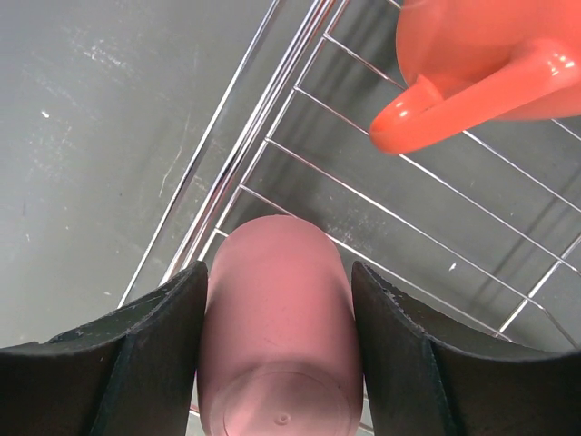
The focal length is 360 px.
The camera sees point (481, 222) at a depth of 236 mm.
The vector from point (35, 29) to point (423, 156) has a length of 234 mm.
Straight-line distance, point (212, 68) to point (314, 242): 117 mm.
